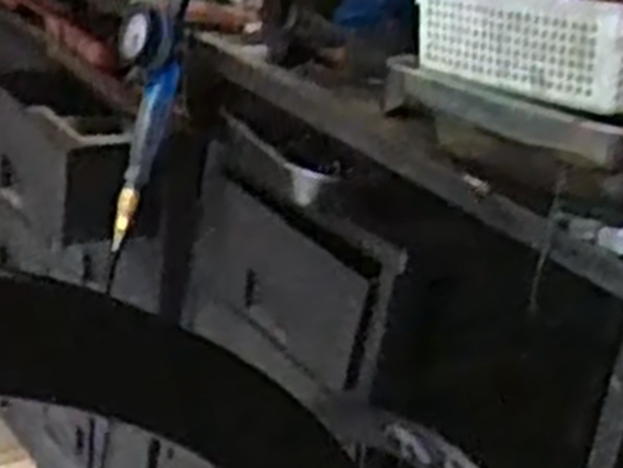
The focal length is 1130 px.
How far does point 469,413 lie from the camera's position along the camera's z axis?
103.1cm

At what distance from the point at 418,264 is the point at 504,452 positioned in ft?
0.630

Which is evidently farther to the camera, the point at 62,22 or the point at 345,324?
the point at 62,22

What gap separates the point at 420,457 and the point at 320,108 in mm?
402

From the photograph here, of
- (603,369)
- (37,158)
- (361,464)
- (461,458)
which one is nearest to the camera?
(603,369)

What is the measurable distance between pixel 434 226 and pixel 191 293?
0.438 metres

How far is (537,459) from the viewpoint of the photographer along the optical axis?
3.175 ft

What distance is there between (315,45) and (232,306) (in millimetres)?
319

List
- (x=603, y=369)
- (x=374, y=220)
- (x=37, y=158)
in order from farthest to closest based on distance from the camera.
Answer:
(x=37, y=158) > (x=374, y=220) > (x=603, y=369)

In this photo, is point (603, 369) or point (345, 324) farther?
point (345, 324)

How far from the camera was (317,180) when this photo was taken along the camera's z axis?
1.115m

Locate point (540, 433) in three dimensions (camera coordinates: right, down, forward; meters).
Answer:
(0.197, 0.172, 0.959)

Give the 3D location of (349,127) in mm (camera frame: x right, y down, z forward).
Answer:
(39, -110, 1174)

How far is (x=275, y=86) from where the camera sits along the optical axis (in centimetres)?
127.3

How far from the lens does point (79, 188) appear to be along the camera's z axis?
1.325 metres

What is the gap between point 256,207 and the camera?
1.260 m

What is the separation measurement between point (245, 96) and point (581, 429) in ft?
1.730

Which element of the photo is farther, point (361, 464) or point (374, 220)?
point (361, 464)

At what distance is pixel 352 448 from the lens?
1.232 m

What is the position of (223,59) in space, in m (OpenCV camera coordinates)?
(-0.102, -0.204, 1.337)

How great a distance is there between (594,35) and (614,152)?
3.69 inches

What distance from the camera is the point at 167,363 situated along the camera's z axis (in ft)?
4.617

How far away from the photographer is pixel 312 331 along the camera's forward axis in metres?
1.221
